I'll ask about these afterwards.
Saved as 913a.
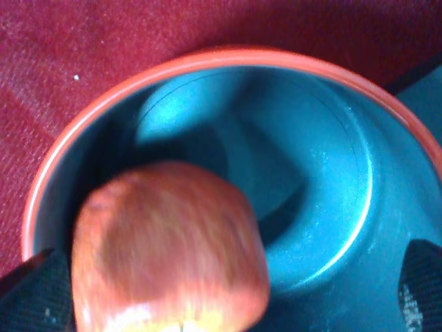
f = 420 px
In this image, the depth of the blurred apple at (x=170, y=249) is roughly 13 cm.
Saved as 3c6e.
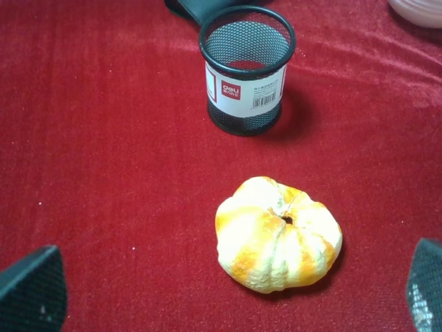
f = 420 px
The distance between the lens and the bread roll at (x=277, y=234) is 34 cm.
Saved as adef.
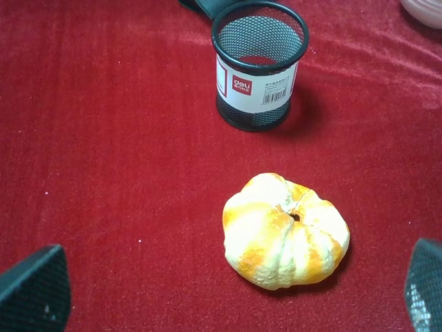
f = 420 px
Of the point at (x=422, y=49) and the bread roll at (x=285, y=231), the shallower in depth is the bread roll at (x=285, y=231).
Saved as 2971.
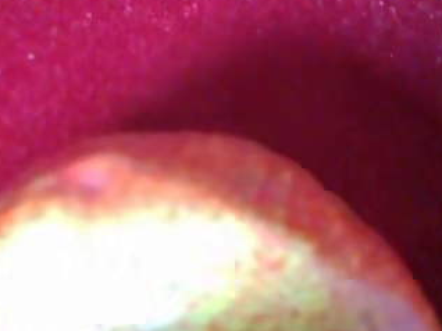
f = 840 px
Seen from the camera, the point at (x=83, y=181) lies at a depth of 8 cm.
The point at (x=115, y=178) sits 8 cm from the camera.
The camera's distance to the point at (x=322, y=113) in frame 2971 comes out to 15 cm.
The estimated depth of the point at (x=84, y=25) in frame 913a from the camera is 18 cm.
